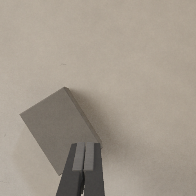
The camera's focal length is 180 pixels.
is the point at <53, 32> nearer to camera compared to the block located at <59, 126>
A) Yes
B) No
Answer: B
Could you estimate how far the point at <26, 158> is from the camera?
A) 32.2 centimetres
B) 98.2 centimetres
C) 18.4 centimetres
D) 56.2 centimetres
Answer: C
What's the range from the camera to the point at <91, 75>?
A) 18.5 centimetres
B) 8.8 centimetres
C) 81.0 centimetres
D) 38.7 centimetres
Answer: A
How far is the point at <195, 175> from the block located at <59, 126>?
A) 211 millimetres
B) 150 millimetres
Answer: B
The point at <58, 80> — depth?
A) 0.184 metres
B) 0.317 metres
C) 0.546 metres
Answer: A
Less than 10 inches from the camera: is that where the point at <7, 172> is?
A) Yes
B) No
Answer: A
